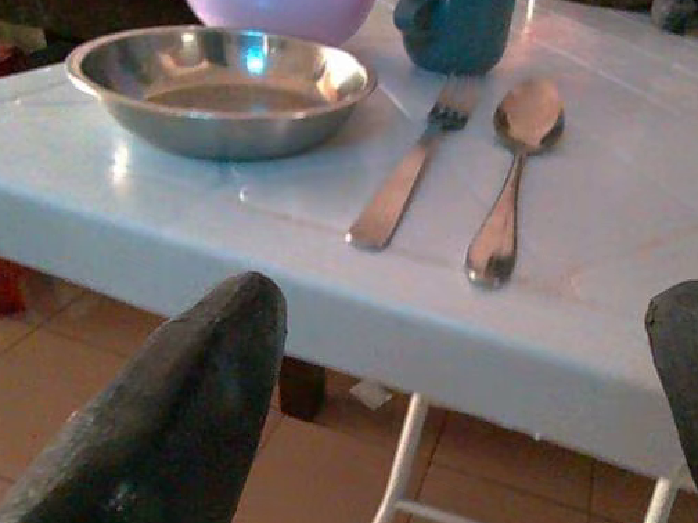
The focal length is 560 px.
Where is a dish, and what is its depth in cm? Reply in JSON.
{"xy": [219, 85], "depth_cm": 30.4}
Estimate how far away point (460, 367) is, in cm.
17.0
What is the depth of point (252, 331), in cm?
8.4
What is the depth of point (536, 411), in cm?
16.6
